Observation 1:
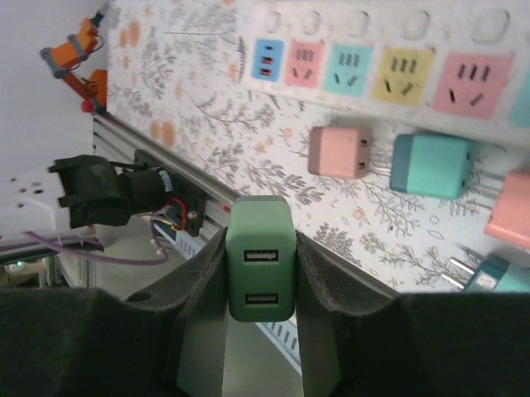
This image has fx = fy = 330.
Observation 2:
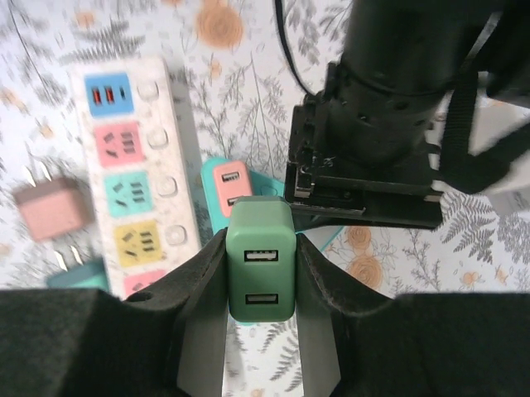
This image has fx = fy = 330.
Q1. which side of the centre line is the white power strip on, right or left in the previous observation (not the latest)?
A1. right

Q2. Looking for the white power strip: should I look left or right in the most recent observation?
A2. left

